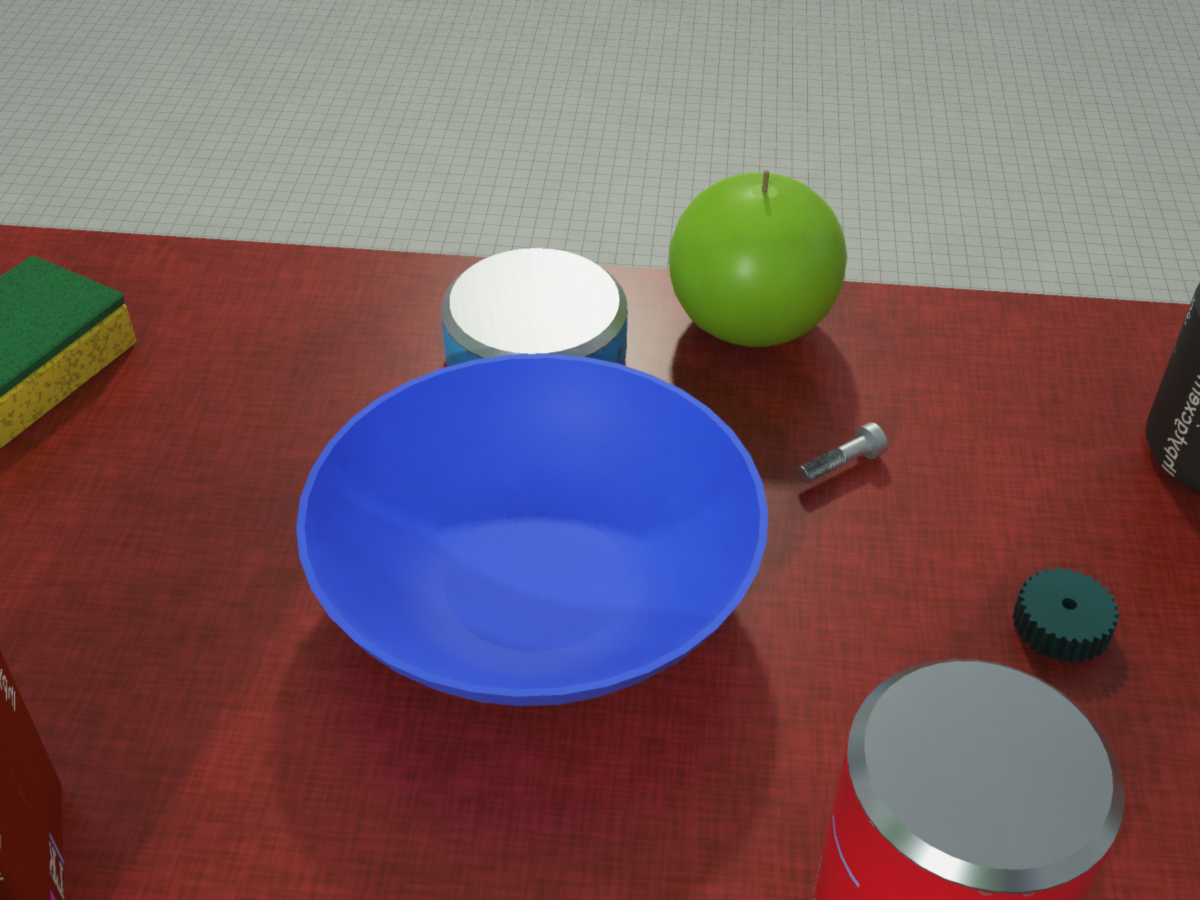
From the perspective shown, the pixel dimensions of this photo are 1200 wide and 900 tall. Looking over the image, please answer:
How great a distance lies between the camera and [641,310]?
69.9cm

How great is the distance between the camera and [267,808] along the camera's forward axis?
0.498m

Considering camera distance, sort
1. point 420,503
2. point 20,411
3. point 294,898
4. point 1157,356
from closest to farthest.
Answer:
point 294,898, point 420,503, point 20,411, point 1157,356

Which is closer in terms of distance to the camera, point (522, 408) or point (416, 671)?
point (416, 671)

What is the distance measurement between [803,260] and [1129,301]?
0.190m

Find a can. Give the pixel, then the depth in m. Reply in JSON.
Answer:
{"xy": [534, 308], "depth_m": 0.644}

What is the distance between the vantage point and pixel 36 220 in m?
2.254

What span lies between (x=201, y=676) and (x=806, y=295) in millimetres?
303

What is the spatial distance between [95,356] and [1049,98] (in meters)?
2.238

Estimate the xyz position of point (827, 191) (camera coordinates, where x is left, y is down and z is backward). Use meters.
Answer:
(-0.372, -0.422, -2.333)

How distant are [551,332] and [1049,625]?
0.243 meters

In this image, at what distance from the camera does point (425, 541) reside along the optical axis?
58.1cm

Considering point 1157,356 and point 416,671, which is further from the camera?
point 1157,356

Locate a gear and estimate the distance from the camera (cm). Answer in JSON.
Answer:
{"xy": [1065, 615], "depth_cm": 54.6}

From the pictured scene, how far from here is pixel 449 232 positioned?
2241 millimetres

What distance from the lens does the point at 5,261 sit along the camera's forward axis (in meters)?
0.723

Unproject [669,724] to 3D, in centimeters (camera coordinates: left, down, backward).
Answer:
(-2.6, 10.1, -52.5)

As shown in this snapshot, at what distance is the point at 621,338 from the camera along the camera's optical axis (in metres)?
0.645

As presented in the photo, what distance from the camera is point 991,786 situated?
379mm
